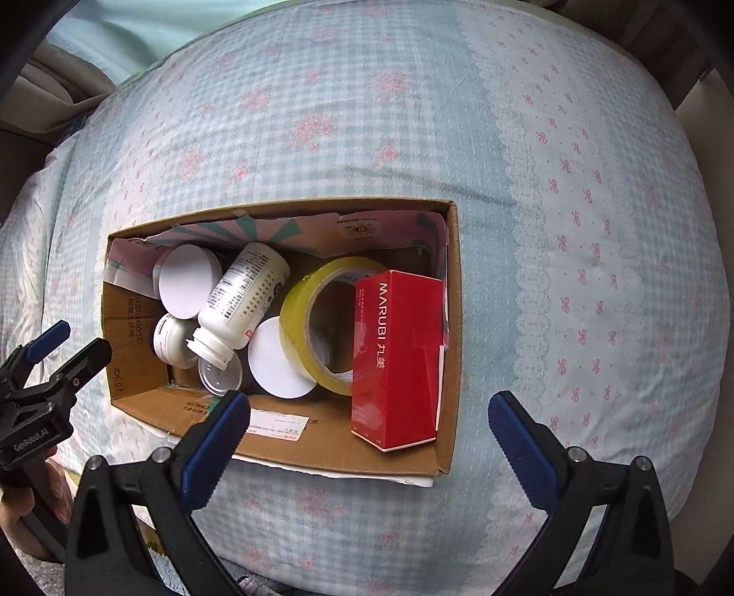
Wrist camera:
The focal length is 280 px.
Question: Find the distance between the white pill bottle seen at (x=242, y=293) and the camera.
(A) 0.21 metres (B) 0.55 metres (C) 0.90 metres (D) 0.34 metres
Answer: (A)

Question: Of pixel (x=512, y=509) and pixel (x=291, y=218), which has the smaller depth?
(A) pixel (x=291, y=218) (B) pixel (x=512, y=509)
Answer: (A)

Question: Does the red MARUBI carton seen at (x=396, y=358) or the large white-lidded jar seen at (x=189, y=279) sit farther from the camera?
(A) the red MARUBI carton (B) the large white-lidded jar
Answer: (B)

Question: Find the distance between the open cardboard box seen at (x=452, y=321) and the camera.
(A) 0.05 metres (B) 0.15 metres (C) 0.09 metres
Answer: (B)

Question: Tell me which of the blue checked bedspread seen at (x=573, y=229) and the yellow tape roll seen at (x=302, y=321) sits nearer to the lens.
(A) the yellow tape roll (B) the blue checked bedspread
Answer: (A)

Question: Does pixel (x=294, y=239) appear deeper in the image than pixel (x=421, y=534)?
(A) Yes (B) No
Answer: (B)

Question: Find the distance between pixel (x=259, y=310) and the camera.
(A) 0.11 metres (B) 0.22 metres (C) 0.05 metres
Answer: (B)

